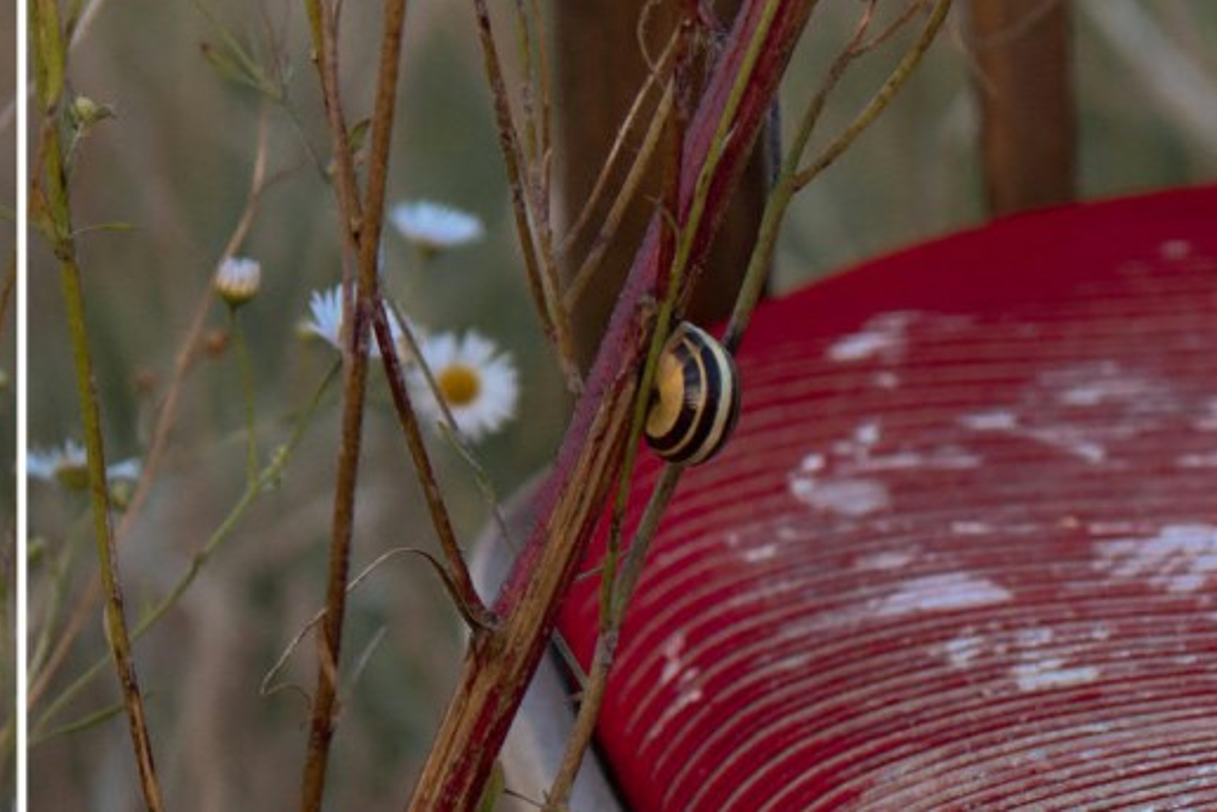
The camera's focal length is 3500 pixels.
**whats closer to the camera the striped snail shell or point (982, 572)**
the striped snail shell

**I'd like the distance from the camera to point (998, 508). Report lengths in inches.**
25.8 inches

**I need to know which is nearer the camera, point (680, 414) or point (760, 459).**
point (680, 414)

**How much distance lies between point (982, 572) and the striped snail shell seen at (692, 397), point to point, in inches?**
6.8 inches

